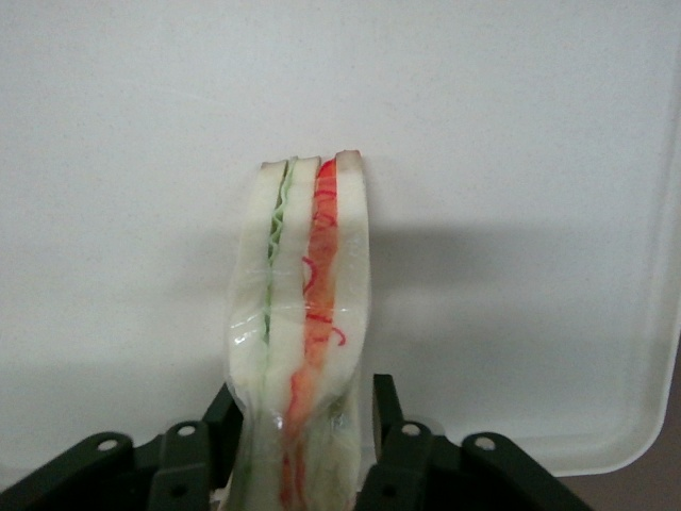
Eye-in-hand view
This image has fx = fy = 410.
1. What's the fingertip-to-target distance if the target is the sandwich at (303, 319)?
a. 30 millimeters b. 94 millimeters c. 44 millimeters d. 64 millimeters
c
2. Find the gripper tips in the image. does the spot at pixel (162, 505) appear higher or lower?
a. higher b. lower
b
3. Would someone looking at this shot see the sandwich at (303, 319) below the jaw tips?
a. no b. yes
a
